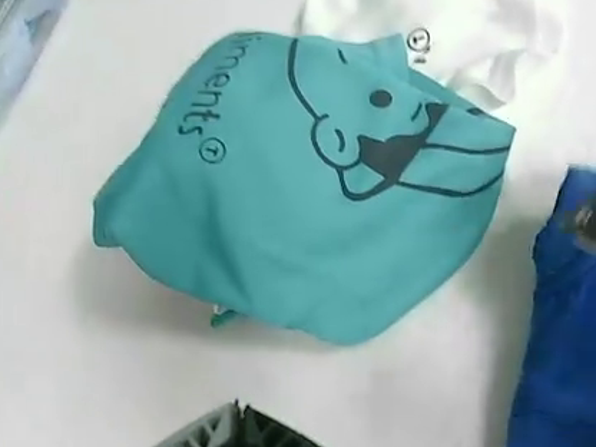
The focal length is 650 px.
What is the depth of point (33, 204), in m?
0.412
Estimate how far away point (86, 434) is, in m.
0.343
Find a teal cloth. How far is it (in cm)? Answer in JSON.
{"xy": [308, 186], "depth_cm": 29.1}
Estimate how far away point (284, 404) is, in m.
0.310
